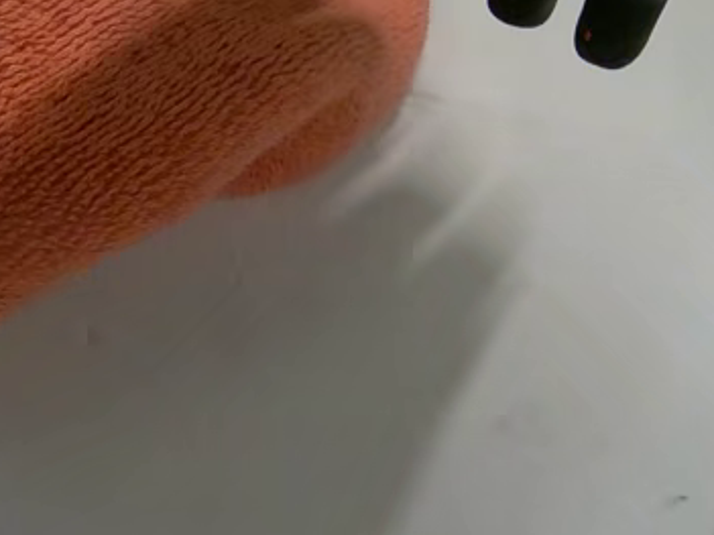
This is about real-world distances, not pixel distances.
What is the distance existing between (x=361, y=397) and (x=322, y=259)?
0.037 meters

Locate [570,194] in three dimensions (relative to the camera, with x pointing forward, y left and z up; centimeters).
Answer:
(25.5, -6.5, 2.3)

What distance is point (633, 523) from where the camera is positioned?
18.0cm

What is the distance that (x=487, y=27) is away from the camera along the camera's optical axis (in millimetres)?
308

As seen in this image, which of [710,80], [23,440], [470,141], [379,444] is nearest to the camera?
[23,440]

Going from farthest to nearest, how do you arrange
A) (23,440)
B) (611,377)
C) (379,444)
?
(611,377) → (379,444) → (23,440)

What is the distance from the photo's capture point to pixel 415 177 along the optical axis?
9.00 inches

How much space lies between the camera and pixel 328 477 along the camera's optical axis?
15.6 cm

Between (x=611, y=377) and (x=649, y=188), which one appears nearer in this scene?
(x=611, y=377)

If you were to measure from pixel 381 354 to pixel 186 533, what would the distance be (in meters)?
0.062

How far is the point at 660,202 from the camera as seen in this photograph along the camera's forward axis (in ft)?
0.897

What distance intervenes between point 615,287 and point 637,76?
135 millimetres

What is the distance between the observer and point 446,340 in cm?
19.3

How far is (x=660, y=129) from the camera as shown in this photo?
0.309m

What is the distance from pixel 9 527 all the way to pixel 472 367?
10.7 centimetres

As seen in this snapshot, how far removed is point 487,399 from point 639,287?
0.251ft

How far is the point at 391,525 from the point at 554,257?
0.104 meters

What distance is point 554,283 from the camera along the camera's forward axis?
0.731 feet

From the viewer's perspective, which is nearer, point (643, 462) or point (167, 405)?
point (167, 405)

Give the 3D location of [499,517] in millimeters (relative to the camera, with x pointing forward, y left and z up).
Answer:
(167, -28, -50)

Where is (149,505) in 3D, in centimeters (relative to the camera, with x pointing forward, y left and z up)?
(13.8, 3.6, -4.1)

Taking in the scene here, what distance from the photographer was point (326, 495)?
0.503 ft

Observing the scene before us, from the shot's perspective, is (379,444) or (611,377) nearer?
(379,444)
